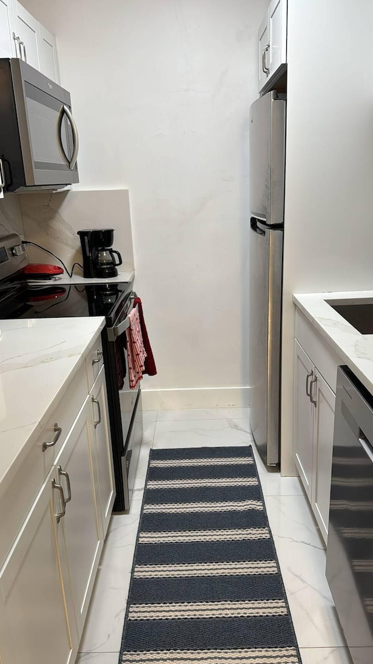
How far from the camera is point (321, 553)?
200 cm

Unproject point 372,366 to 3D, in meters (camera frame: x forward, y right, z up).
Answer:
(1.38, 0.49, -0.09)

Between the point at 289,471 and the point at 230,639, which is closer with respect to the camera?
the point at 230,639

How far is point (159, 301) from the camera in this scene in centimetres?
312

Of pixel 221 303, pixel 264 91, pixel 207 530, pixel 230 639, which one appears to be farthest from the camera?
pixel 221 303

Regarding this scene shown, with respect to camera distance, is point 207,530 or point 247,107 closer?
point 207,530

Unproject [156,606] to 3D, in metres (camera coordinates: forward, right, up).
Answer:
(1.80, -0.10, -0.94)

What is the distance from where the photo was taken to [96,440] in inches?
72.7

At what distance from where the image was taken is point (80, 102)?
2.82 meters

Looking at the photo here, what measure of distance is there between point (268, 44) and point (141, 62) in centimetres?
74

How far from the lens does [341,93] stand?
2.06 m

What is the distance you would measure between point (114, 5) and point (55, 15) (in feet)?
1.00

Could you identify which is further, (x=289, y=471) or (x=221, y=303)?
(x=221, y=303)

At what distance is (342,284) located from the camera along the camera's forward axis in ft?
7.37

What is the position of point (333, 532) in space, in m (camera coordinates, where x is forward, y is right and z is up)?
(1.58, 0.44, -0.60)

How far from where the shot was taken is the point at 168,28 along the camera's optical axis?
2.74 metres

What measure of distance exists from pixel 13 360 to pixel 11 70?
1.10 metres

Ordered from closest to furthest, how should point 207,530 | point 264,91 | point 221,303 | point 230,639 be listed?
point 230,639 < point 207,530 < point 264,91 < point 221,303

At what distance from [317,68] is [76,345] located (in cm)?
140

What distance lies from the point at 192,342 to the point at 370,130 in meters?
1.56

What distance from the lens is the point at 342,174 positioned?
2127 mm

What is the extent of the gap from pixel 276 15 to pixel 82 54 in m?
1.09

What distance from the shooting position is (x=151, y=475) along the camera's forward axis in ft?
8.49
